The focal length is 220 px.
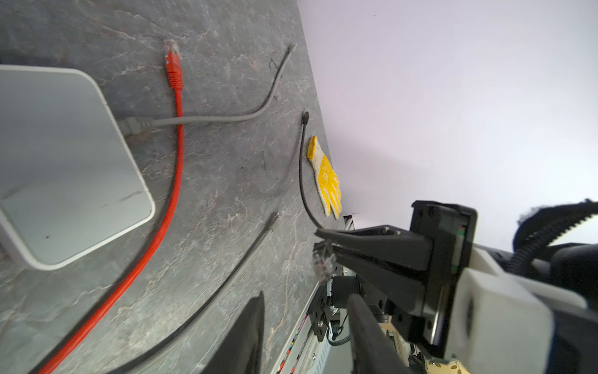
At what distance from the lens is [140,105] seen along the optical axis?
0.197 meters

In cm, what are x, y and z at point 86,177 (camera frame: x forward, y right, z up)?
(14.0, -13.5, 0.6)

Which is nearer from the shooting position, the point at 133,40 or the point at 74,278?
the point at 74,278

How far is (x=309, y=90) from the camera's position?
58.5 centimetres

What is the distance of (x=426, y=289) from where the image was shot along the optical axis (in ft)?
0.487

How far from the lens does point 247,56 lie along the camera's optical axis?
35.2 centimetres

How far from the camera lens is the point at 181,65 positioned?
0.241 meters

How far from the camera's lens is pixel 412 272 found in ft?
0.510

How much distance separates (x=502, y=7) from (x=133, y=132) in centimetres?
77.9

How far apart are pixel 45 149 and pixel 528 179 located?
859mm

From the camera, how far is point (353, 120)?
68.7 cm

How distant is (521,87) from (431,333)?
667 millimetres

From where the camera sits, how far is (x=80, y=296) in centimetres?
14.7

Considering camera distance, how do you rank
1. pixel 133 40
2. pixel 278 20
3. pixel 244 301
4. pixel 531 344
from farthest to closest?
pixel 278 20, pixel 244 301, pixel 133 40, pixel 531 344

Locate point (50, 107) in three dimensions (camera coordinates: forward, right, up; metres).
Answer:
(0.131, -0.146, 0.044)

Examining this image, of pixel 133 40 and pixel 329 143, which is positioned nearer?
pixel 133 40

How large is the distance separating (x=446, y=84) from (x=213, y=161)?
0.632 meters

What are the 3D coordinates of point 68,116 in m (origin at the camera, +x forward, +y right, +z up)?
(0.137, -0.143, 0.041)

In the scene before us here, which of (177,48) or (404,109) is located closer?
(177,48)

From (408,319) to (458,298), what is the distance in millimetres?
74

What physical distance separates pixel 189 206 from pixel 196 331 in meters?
0.112

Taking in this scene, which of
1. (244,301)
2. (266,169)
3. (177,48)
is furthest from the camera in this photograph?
(266,169)

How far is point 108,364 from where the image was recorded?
15.4 cm
